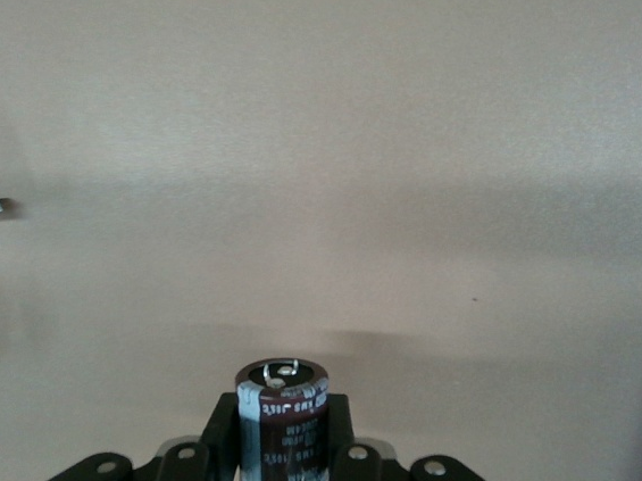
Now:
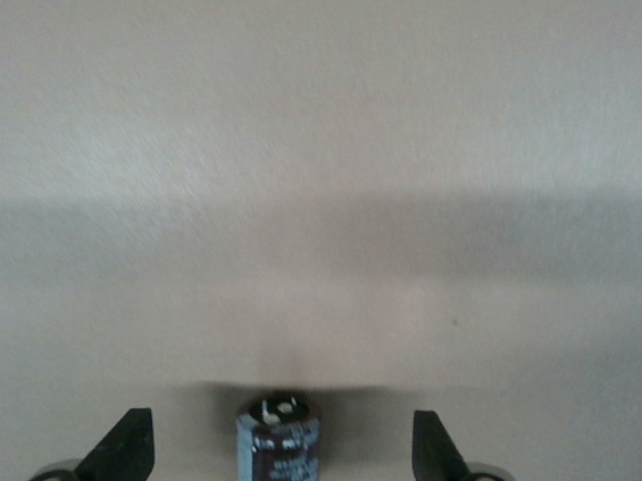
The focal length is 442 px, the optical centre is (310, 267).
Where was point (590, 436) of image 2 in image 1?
[587, 399]
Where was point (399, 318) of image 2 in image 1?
[426, 293]
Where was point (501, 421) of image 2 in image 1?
[510, 383]
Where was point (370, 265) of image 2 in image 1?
[403, 246]
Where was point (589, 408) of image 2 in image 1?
[587, 376]
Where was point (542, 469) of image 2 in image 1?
[543, 425]
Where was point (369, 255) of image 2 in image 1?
[403, 238]
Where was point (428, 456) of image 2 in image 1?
on the gripper
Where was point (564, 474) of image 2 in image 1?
[562, 431]
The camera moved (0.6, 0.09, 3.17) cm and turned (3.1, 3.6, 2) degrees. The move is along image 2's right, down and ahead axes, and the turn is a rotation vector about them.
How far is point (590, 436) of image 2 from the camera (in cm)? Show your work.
In image 1: (587, 399)
Lens distortion: small
Corrected for the turn = (587, 399) rotated by (-3.1, -3.6, -2) degrees = (559, 411)
Disparity in x = 559 − 590 = -31 px
Pixels from centre = 559 − 310 = 249 px
Depth = (focal length × move right − pixels from centre × move ahead) ÷ disparity = (442 × 0.6 − 249 × 3.17) ÷ (-31) = (265.2 − 789.33) ÷ (-31) = -524.13 ÷ (-31) = 16.9 cm
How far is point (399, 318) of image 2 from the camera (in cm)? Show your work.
In image 1: (426, 293)
Lens distortion: small
Corrected for the turn = (426, 293) rotated by (-3.1, -3.6, -2) degrees = (398, 313)
Disparity in y = 313 − 318 = -5 px, too small to triangulate
Estimated depth ≈ 16.5 cm
